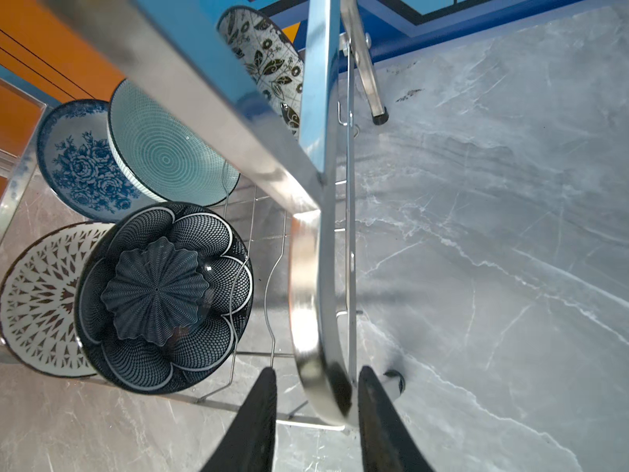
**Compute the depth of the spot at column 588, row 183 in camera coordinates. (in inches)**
Approximately 7.3 in

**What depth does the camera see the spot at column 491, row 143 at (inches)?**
Approximately 8.7 in

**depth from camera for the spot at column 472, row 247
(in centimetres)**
Approximately 20.4 cm

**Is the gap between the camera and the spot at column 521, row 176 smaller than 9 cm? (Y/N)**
N

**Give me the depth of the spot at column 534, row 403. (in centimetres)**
Approximately 16.5 cm

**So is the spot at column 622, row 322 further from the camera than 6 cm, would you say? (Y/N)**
Y

